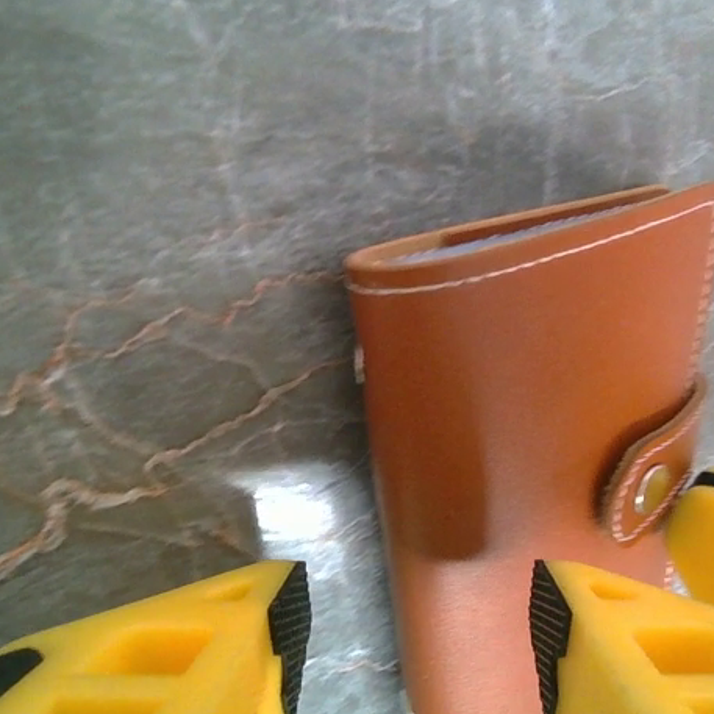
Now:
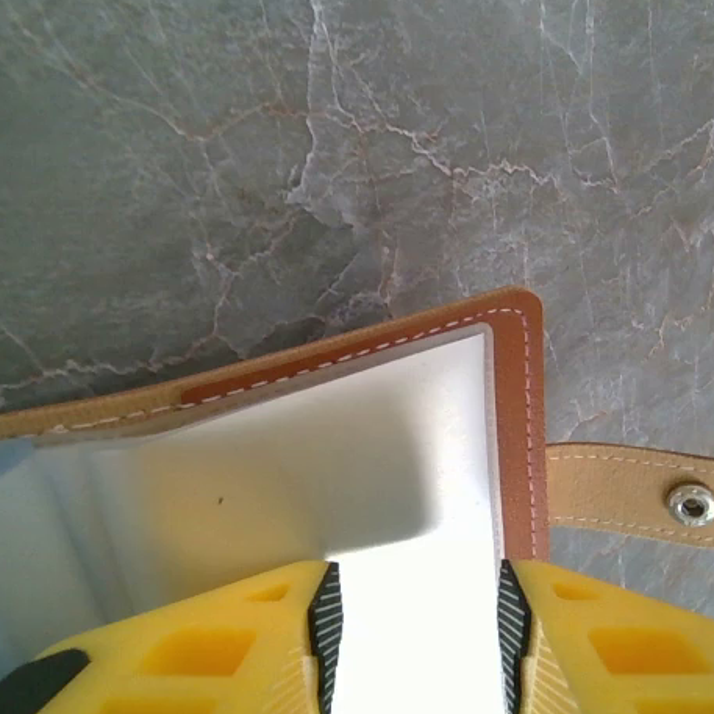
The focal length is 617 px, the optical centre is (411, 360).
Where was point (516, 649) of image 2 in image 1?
on the gripper
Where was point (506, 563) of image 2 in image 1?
on the gripper
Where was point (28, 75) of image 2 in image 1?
out of view
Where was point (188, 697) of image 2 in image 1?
on the gripper
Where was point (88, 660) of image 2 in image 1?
on the gripper
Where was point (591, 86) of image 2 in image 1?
out of view
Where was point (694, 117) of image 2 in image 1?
out of view
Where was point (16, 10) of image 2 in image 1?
out of view
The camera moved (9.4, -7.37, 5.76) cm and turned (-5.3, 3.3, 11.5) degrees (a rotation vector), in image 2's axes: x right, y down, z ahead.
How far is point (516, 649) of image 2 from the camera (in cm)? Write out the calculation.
In image 1: it moves with the camera, so can't triangulate
Depth by eye ≈ 8.1 cm
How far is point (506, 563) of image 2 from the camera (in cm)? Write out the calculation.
In image 1: it moves with the camera, so can't triangulate
Depth by eye ≈ 8.8 cm
